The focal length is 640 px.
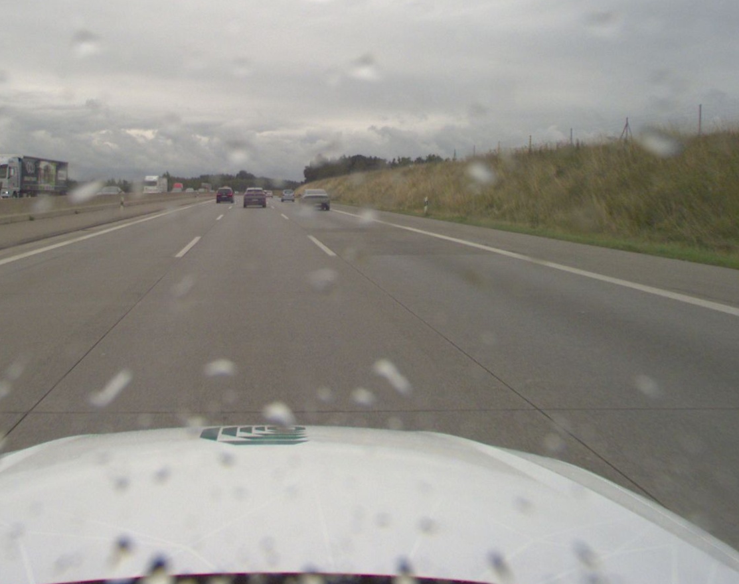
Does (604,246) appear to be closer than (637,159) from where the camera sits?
Yes

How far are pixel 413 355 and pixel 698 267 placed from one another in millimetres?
9051

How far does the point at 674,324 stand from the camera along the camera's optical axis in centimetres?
793

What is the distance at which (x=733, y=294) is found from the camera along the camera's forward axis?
9934mm

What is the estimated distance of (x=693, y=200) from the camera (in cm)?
2160

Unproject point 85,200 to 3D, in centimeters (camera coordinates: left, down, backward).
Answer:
(1507, -458, -3171)

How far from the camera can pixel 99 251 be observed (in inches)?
583

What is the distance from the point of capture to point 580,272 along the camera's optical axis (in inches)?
480

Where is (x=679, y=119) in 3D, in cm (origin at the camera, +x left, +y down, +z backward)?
(-1123, -650, -2599)

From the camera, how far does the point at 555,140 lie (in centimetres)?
3862

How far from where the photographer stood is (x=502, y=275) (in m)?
11.6

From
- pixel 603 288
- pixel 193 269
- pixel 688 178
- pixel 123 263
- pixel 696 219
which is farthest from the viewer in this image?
pixel 688 178

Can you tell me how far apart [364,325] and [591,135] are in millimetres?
29217

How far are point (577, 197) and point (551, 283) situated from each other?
1864 cm

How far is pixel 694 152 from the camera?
25.1m

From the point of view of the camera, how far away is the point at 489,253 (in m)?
15.2

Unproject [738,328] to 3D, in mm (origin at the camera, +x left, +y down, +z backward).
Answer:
(-3719, 286, -7776)

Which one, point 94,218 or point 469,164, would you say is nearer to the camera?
point 94,218

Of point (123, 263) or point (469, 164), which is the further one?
point (469, 164)

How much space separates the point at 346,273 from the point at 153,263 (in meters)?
4.10

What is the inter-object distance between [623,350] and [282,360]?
3.14 m

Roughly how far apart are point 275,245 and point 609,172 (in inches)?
676

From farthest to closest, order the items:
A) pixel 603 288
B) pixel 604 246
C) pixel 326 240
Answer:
pixel 326 240 > pixel 604 246 > pixel 603 288
